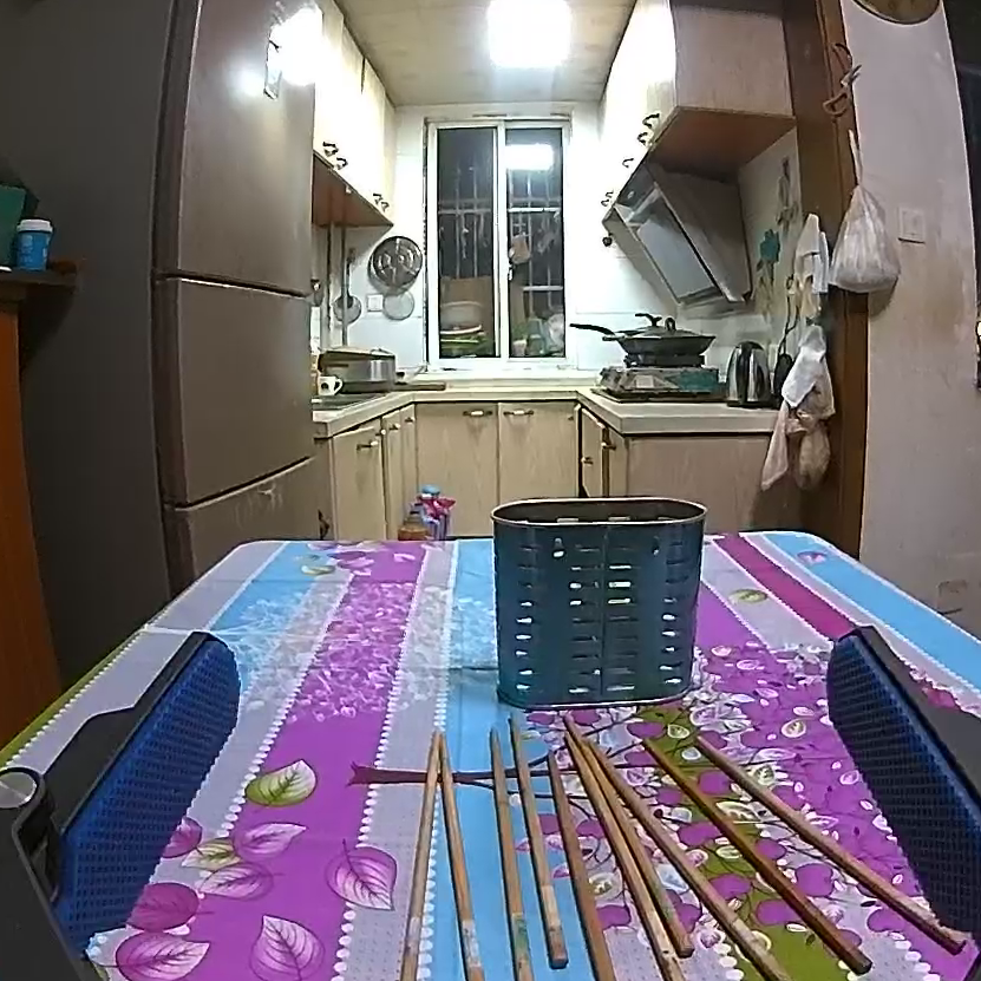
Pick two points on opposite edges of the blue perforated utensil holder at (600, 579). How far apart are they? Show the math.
Physical span: about 14.2 cm
Opposite edges: (495, 605), (696, 599)
Span in the image = sqrt((696 - 495)^2 + (605 - 599)^2) = 201 px
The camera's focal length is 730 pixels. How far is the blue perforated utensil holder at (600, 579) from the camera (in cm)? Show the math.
Distance from the camera = focal length * physical span / span in the image = 730 * 14.2 / 201 = 51.6 cm
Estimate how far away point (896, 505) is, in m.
1.686
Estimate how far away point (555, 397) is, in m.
3.355
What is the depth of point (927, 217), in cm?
162.5
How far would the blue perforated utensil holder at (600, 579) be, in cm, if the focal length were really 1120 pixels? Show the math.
Distance from the camera = focal length * physical span / span in the image = 1120 * 14.2 / 201 = 79.1 cm
